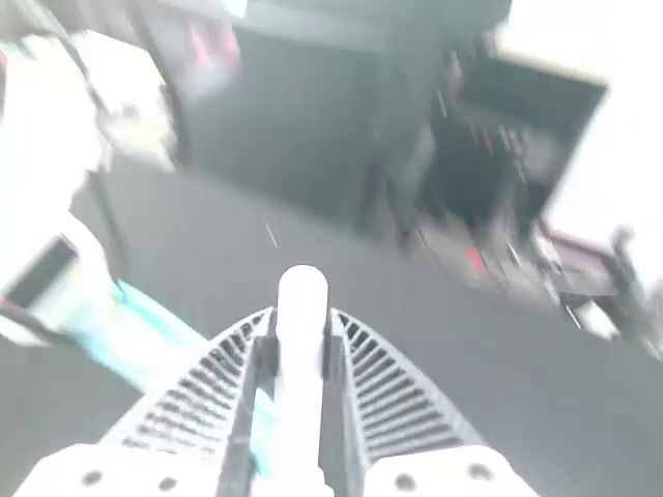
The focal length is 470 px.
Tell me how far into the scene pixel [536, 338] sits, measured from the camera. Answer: 467 mm.
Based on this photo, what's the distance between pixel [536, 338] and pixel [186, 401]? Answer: 445 mm.
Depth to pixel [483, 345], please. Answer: 459 mm.
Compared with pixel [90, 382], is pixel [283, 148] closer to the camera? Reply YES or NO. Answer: NO.
